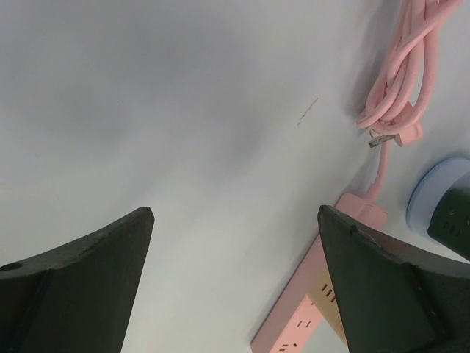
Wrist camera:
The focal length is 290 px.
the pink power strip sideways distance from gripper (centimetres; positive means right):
+6
